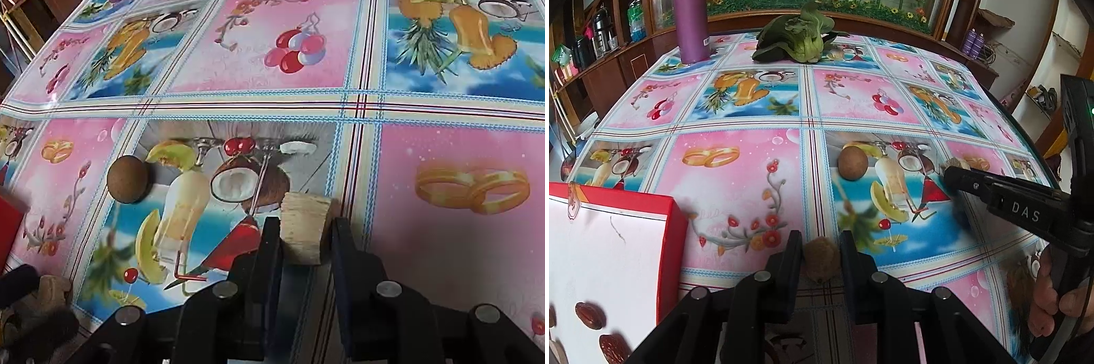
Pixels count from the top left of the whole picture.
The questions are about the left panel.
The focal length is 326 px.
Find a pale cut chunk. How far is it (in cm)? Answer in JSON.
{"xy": [305, 228], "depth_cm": 11.4}
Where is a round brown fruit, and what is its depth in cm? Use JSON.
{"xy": [129, 179], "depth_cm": 14.9}
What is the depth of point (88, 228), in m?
0.158
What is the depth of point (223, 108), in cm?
18.6
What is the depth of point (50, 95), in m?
0.271
